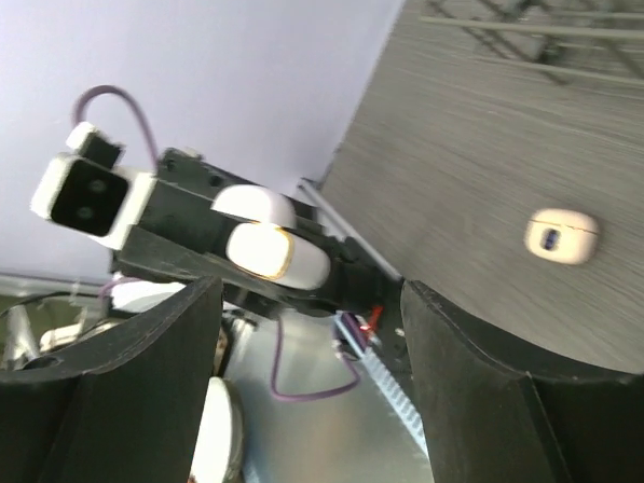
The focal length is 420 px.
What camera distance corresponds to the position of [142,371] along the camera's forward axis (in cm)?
8.3

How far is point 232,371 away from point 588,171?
29.74 inches

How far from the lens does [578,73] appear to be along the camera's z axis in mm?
306

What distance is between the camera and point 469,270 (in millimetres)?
445

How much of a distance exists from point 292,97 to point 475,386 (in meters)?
0.688

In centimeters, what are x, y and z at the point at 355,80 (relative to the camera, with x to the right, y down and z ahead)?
(5.8, -28.2, 73.6)

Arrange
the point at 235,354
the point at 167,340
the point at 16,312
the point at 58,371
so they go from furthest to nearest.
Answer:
the point at 235,354 > the point at 16,312 > the point at 167,340 > the point at 58,371

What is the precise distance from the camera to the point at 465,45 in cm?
50.8

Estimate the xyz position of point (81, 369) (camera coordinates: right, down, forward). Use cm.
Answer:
(-4.0, 2.1, 7.0)

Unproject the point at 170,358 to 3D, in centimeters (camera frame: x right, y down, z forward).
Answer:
(-3.6, 2.8, 9.9)

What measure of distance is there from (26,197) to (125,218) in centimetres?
48.1

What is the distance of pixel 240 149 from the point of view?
28.25 inches

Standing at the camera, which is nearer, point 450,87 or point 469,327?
point 469,327

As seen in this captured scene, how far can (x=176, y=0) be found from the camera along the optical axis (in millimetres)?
576

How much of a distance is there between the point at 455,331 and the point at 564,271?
321 millimetres

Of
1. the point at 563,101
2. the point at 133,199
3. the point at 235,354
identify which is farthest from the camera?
the point at 235,354

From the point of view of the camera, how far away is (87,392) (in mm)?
63

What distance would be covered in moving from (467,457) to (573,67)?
1.373ft

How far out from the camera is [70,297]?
700mm

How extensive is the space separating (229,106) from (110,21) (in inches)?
7.70

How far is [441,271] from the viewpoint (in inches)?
18.73

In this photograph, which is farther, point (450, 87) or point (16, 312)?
point (16, 312)

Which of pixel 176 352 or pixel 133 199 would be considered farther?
pixel 133 199
